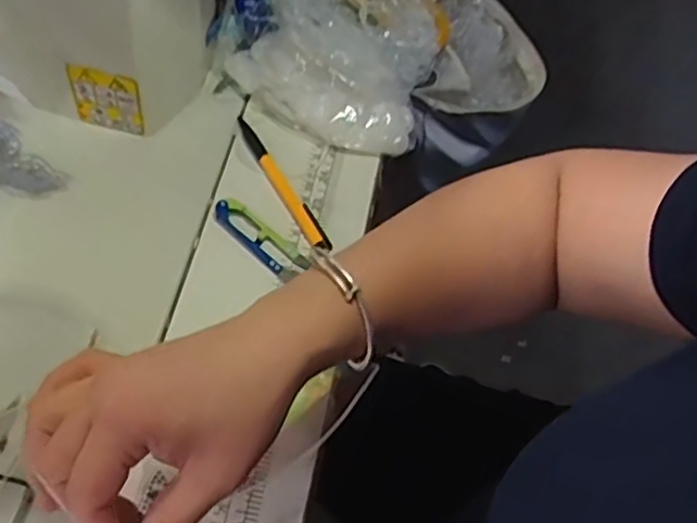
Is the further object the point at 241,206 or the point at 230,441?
the point at 241,206

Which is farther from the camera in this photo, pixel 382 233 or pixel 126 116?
pixel 126 116

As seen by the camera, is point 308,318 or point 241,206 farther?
point 241,206

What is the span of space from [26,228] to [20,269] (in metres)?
0.03

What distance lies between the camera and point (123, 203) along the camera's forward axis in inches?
19.84

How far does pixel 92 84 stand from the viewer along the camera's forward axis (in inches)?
19.14

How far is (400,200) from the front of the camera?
0.66 m

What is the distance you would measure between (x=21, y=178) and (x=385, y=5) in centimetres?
31.0

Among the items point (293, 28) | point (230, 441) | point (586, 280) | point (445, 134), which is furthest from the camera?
point (445, 134)

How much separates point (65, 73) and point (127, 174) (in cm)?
7.9

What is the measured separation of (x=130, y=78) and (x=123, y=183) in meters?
0.08

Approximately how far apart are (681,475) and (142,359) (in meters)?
0.22

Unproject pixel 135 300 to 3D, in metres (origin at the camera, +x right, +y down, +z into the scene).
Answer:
(-0.144, 0.026, 0.473)

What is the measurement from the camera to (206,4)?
514 mm

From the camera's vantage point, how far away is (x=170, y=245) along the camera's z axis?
0.50 meters

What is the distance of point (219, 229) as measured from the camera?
0.49 meters

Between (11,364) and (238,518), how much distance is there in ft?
0.57

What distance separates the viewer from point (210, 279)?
0.48 metres

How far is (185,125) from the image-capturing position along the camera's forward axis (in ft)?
1.76

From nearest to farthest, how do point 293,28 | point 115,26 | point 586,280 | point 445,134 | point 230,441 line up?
point 230,441 < point 586,280 < point 115,26 < point 293,28 < point 445,134

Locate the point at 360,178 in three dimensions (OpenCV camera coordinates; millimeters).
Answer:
(9, -62, 525)

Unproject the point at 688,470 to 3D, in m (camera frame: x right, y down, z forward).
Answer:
(0.125, 0.077, 0.258)

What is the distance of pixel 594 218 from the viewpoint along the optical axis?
0.35 meters
